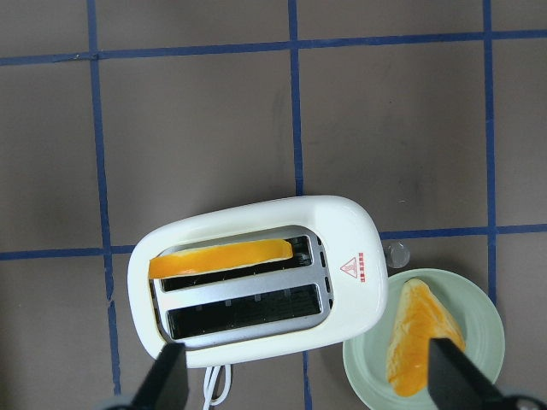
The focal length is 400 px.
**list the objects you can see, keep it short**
white toaster, two bread slices, pale green plate, clear round knob

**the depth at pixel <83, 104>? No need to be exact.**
The scene depth at pixel <83, 104> is 19 in.

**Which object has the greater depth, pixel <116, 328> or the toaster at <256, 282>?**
Between pixel <116, 328> and the toaster at <256, 282>, the greater distance from the camera belongs to pixel <116, 328>.

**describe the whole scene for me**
A white two-slot toaster sits on a dark grey surface marked with a grid of blue lines. One slot has a slice of bread in it and the other is empty. A pale green plate with another slice of bread is at the lower right, and two dark, blurry gripper fingers show at the bottom edge.

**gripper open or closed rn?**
open

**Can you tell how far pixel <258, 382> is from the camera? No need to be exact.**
In this image, the depth of pixel <258, 382> is roughly 20 in.

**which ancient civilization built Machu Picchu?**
the Inca

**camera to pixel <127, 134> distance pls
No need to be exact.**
Pixel <127, 134> sits 19 in from the camera.

